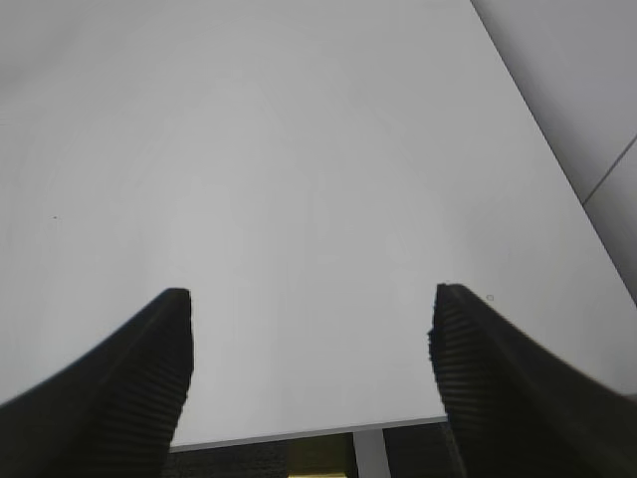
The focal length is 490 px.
How far back is pixel (383, 35) relative to pixel (218, 375), as seen by the camera (centimeters)? Reply in plain English.

Approximately 24.9 cm.

What is the depth value of pixel (592, 199) (centimeters)? Reply in plain English.

I'd estimate 48.3 cm.

I'd like the distance from the camera to pixel (586, 138). [centimeters] Reply in plain English.

Somewhere near 48.4 cm.

Is pixel (60, 278) nearer than 20 cm to the camera or not?

Nope

Figure out the depth difference between pixel (430, 233) and the closer pixel (348, 348)
[centimeters] Reply in plain English.

6.4 cm more distance.

